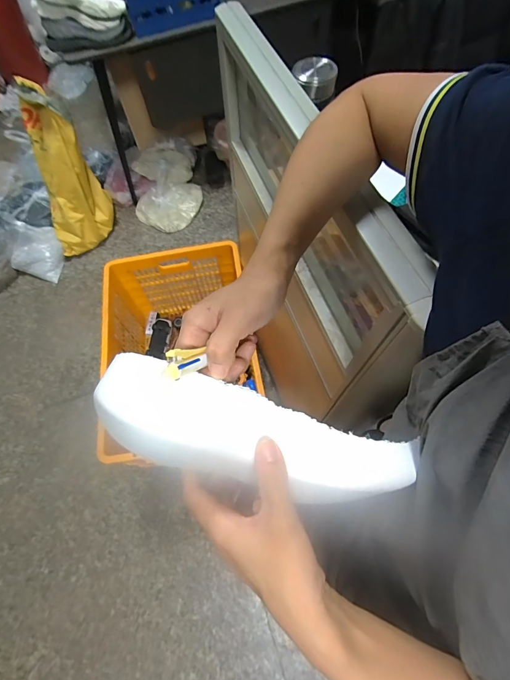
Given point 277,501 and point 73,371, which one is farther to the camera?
point 73,371

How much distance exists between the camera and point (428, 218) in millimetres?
277

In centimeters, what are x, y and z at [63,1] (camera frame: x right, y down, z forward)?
(-56.7, -100.3, 92.3)

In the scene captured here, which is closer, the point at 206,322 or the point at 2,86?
the point at 206,322

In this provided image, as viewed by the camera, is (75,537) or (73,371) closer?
(75,537)

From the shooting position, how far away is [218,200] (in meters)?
1.654

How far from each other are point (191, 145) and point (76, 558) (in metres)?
1.749

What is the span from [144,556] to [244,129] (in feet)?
4.046

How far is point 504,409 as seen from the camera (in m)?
0.214

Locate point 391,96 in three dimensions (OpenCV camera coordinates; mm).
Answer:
(124, -224, 310)

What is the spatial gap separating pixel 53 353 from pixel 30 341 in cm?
11.2

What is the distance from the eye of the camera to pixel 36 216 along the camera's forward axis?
1532mm

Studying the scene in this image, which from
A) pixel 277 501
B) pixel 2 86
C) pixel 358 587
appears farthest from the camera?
pixel 2 86

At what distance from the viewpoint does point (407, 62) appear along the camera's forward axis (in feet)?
5.135

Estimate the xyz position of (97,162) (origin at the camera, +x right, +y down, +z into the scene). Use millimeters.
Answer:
(-765, -861, 1576)

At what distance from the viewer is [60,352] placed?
1376 mm

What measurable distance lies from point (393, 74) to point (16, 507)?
1.504 metres

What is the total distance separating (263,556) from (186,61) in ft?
4.907

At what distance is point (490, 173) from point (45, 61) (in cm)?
255.8

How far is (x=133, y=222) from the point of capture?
1.625m

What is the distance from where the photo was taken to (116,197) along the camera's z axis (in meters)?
1.592

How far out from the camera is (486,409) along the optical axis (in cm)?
22.4

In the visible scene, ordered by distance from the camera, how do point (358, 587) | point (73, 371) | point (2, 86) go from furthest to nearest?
point (2, 86) > point (73, 371) > point (358, 587)
